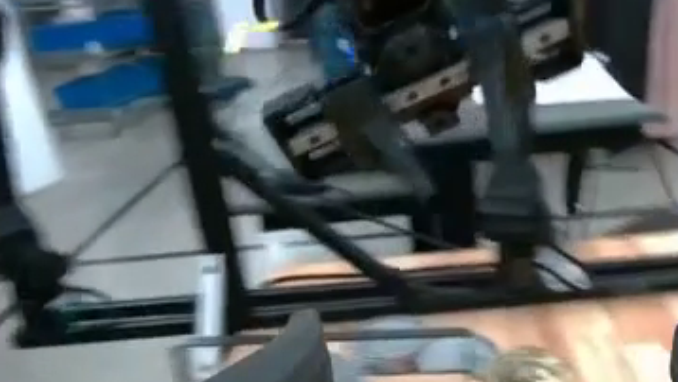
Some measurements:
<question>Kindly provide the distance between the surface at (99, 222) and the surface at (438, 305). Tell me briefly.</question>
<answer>My estimate is 344 centimetres.</answer>
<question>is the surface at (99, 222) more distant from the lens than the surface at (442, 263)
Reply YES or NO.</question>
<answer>YES.</answer>
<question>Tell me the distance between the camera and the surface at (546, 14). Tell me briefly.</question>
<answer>I'd estimate 33 centimetres.</answer>
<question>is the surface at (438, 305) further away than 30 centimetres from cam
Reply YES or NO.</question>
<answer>YES.</answer>
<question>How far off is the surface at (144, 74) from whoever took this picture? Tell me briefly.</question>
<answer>Maybe 557 centimetres.</answer>
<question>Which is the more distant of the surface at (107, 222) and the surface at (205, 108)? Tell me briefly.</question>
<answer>The more distant is the surface at (107, 222).</answer>
